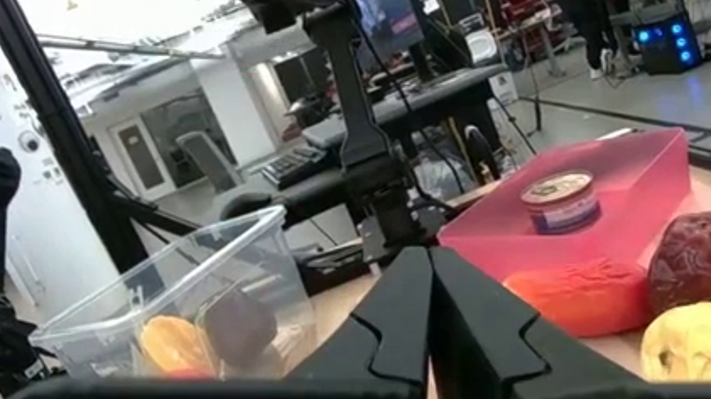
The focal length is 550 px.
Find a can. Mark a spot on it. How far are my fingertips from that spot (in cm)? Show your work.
Where the fingertips would meet: pixel (429, 271), depth ≈ 10.9 cm
Can: pixel (561, 200), depth ≈ 61.2 cm
Forward = object depth - fingertip depth = 61.2 - 10.9 = 50.3 cm
Right of the fingertips ≈ 19.6 cm
Down from the fingertips ≈ 0.7 cm
Straight-line distance = √(forward² + right² + down²) = √(50.3² + 19.6² + 0.7²) = 54.0 cm
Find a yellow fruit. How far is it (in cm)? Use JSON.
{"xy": [706, 344], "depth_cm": 29.3}
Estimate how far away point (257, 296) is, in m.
0.573
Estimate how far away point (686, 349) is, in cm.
30.0
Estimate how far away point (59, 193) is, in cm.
352.4
